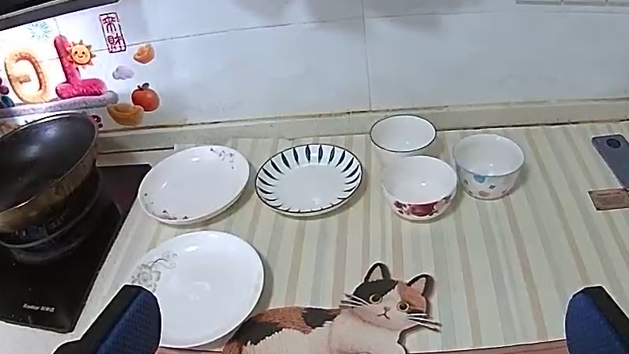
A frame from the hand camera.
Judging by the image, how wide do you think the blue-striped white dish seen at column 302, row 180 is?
18.4 centimeters

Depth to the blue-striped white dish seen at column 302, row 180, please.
84.1 centimeters

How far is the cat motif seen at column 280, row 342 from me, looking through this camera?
58.2 centimeters

